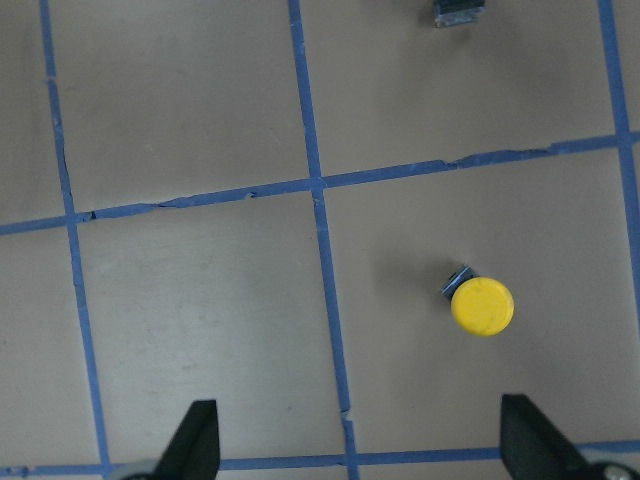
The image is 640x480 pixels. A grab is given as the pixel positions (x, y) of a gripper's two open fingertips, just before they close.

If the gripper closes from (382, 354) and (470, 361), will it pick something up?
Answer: No

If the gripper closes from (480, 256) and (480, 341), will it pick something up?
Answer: Yes

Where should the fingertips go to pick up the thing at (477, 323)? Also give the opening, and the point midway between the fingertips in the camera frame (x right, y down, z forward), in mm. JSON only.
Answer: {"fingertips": [[442, 325], [510, 273]], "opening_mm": 60, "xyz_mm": [110, 43, 333]}

